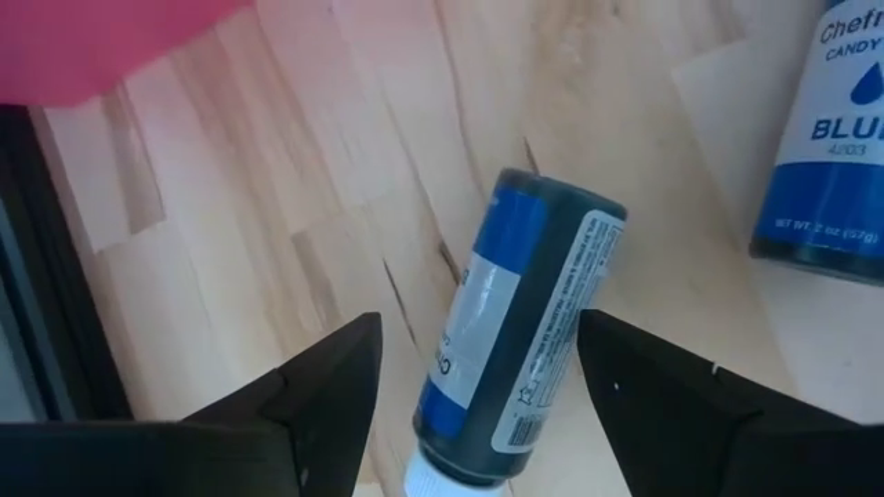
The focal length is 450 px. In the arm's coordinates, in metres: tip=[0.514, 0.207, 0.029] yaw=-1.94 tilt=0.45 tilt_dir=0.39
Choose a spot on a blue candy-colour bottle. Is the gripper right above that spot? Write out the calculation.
Blue candy-colour bottle: at (518, 325)
Going straight down, the gripper lands at: (486, 331)
Gap right in the image ~ 0.008 m
Gap up in the image ~ 0.003 m
Image right, in the arm's axes = (cos(yaw), sin(yaw)) = (cos(-1.94), sin(-1.94)) = (-0.361, -0.933)
Image up, in the arm's axes = (-sin(yaw), cos(yaw)) = (0.933, -0.361)
Move = gap right * image right + gap up * image up = 0.008 * (-0.361, -0.933) + 0.003 * (0.933, -0.361) = (0.000, -0.009) m
New position = tip + move = (0.514, 0.207) + (0.000, -0.009) = (0.514, 0.198) m
Distance to move = sqrt(0.000**2 + (-0.009)**2) = 0.009 m
Lined up (within 0.02 m)? 0.009 < 0.02, so yes
